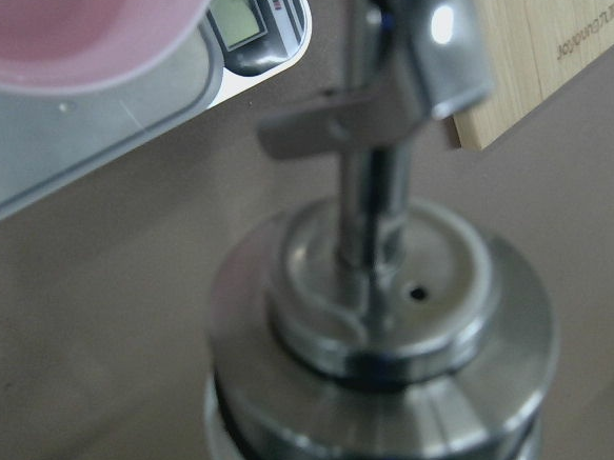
Input: Find the depth of the spot at (251, 211). Measure in mm. Digits only.
Output: 261
Input: Where along the depth axis is the spot at (418, 364), counting from the camera in mm? Digits only.
Output: 98
Input: How far off is the spot at (289, 166) from whoever took this picture in mm? Digits only.
Output: 266
Input: which of the spot at (94, 4) and the spot at (375, 373) does the camera see from farther away
Output: spot at (94, 4)
